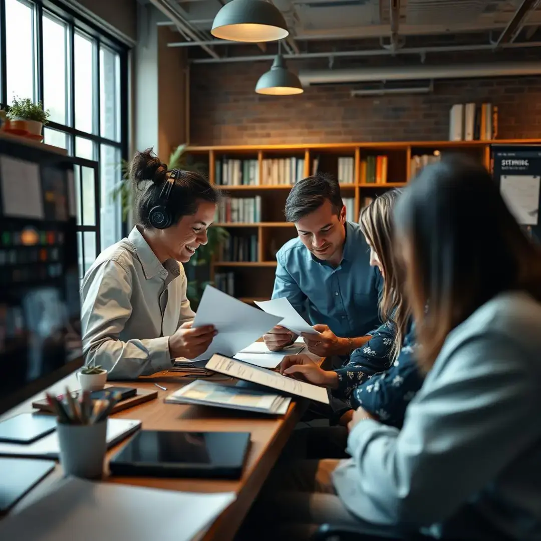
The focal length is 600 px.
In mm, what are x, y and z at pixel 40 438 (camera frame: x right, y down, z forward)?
(-445, 324, 1170)

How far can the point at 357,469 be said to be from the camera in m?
1.12

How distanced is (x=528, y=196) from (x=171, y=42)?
133 inches

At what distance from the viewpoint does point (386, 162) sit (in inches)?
206

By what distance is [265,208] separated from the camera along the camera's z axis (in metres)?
5.68

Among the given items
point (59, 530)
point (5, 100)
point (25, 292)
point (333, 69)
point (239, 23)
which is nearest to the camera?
point (59, 530)

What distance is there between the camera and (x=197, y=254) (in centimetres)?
512

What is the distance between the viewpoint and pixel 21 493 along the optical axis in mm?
922

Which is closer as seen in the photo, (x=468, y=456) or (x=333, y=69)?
(x=468, y=456)

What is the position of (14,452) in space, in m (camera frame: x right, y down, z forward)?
(-0.46, 0.33, 1.10)

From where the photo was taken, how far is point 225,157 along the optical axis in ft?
18.3

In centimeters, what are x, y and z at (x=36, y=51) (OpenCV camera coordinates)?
(-150, -141, 388)

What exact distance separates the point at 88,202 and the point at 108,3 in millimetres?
1527

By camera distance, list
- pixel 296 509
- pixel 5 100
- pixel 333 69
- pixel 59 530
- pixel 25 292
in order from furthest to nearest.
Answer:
pixel 333 69 → pixel 5 100 → pixel 296 509 → pixel 25 292 → pixel 59 530

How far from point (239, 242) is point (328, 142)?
1258 mm

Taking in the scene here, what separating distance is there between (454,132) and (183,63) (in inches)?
102

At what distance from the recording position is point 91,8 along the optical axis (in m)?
4.30

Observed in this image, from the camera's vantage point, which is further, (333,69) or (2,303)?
(333,69)

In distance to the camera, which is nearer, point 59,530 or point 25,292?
point 59,530

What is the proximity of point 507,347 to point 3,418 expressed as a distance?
3.36 feet

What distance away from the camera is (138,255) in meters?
1.96

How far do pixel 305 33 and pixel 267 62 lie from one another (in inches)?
27.0

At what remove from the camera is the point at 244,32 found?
2.91m
